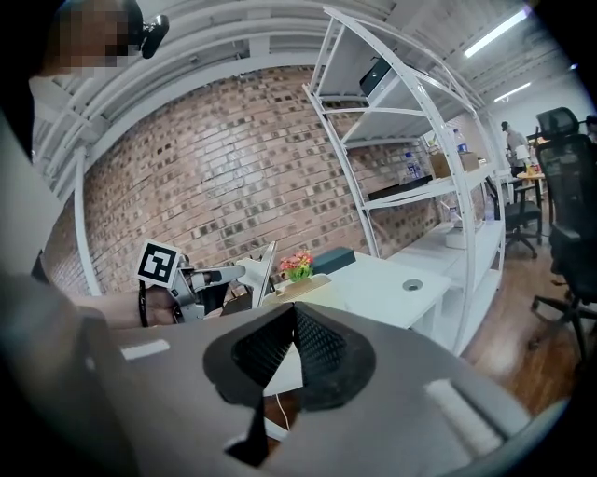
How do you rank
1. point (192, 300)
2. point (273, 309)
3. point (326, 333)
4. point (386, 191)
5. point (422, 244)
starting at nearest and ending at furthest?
point (326, 333) → point (273, 309) → point (192, 300) → point (386, 191) → point (422, 244)

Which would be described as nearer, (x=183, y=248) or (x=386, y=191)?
(x=386, y=191)

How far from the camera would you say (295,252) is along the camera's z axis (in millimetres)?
800

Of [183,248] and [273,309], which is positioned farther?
[183,248]

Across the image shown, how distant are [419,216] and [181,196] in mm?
1669

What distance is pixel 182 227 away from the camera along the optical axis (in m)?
0.69

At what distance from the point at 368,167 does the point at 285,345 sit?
1.04 metres

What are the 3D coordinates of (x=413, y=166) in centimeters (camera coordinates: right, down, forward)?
(65.4, -39.4, 61.7)

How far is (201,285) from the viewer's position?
198mm

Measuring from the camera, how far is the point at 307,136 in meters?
0.77

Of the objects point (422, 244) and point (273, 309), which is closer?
point (273, 309)

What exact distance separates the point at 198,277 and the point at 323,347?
0.712 ft

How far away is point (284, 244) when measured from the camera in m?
0.79

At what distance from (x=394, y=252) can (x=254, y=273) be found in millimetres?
980

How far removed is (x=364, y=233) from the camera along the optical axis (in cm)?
85.5

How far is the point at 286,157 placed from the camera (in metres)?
0.76

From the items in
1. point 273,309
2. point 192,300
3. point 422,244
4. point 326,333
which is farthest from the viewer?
point 422,244

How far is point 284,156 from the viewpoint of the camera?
2.495ft

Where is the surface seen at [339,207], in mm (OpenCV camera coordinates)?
(248, -172, 823)

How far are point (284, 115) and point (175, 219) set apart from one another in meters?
0.94

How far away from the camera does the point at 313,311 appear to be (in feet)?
0.29

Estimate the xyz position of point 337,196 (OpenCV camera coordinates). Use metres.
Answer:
(0.237, -0.240, 0.818)

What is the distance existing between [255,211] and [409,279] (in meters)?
0.76
